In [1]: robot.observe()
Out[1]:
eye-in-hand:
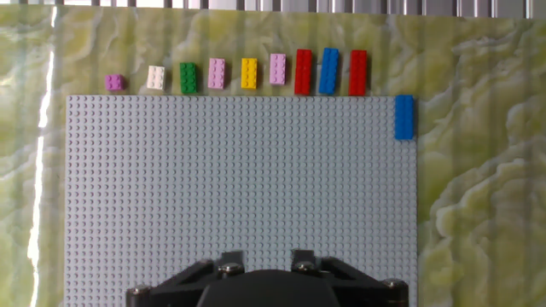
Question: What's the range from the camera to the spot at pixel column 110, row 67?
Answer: approx. 0.421 m

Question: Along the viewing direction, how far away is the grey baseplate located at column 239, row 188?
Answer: approx. 0.418 m

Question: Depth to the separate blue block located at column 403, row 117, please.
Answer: approx. 0.414 m

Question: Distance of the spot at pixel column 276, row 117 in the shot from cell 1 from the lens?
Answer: approx. 0.422 m

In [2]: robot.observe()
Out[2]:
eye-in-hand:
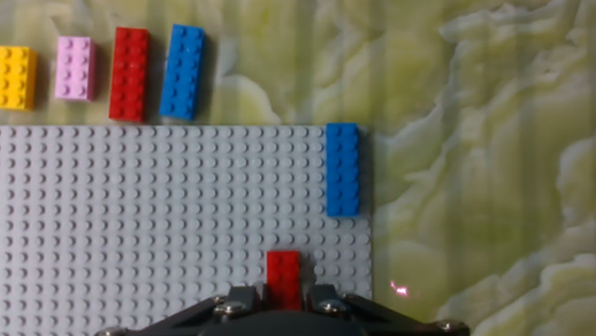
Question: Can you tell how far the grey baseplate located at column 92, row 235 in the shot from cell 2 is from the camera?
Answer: approx. 0.266 m

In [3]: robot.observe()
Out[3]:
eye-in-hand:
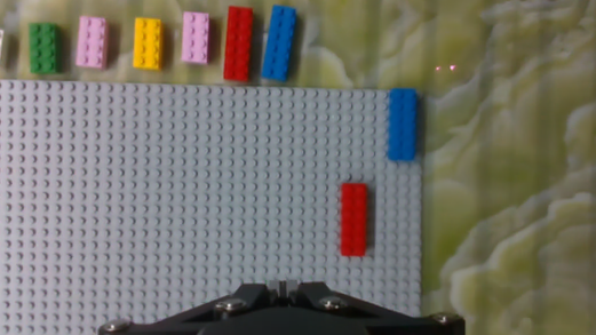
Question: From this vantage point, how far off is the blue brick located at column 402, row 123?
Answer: approx. 0.341 m

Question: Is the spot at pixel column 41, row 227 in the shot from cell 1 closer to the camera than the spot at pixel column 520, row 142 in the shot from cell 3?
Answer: nope

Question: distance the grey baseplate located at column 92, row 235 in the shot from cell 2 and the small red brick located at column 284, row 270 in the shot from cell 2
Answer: approx. 0.100 m

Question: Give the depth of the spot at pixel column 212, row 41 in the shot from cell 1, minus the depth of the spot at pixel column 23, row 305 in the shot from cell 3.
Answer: 0.086 m

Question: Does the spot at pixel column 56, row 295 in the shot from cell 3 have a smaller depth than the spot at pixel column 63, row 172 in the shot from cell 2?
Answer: nope

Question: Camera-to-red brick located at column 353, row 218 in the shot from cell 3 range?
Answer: approx. 0.342 m

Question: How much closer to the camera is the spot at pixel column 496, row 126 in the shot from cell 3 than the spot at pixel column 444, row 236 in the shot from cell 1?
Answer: 0.067 m

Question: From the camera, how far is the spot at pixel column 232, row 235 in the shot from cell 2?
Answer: approx. 0.269 m

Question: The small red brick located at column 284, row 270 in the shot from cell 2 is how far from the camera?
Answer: approx. 0.260 m

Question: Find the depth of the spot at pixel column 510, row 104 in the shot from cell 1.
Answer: approx. 0.426 m

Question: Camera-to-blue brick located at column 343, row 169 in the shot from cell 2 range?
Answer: approx. 0.264 m

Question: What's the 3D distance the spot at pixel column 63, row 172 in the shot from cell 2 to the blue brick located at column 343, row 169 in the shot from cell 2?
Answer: approx. 0.143 m

